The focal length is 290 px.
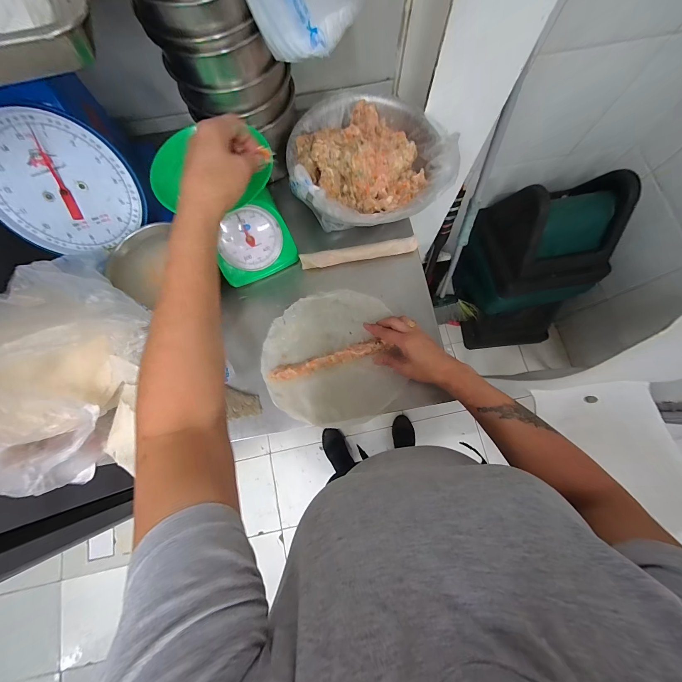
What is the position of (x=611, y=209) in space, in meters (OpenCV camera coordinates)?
(0.844, -0.411, 0.909)

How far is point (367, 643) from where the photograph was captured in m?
0.158

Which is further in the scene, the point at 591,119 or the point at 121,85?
the point at 591,119

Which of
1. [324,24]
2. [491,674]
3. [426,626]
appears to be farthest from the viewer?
[324,24]

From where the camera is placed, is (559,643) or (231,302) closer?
(559,643)

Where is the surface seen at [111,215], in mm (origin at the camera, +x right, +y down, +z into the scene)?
(-374, -205, 476)

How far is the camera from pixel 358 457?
1275mm

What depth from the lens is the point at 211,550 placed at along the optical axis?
0.598 feet

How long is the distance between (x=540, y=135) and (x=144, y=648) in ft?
4.365

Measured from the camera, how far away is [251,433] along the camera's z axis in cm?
47.3

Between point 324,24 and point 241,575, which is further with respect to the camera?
point 324,24

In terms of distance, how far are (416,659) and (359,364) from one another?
0.353 meters

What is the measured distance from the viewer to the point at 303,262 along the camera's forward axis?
0.519m

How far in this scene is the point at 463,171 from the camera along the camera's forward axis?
0.675 metres

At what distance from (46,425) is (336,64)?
76.0 centimetres

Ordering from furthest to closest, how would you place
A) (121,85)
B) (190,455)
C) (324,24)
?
(121,85)
(324,24)
(190,455)

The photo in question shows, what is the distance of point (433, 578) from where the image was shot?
0.188 meters

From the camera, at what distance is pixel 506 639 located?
0.160 m

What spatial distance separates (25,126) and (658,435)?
147.3cm

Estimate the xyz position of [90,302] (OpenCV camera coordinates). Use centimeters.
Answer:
(-31.9, -4.9, 37.1)

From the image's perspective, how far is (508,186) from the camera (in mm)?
1087

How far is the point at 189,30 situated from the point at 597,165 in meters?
1.294

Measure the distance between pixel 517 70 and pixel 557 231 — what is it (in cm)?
78.1
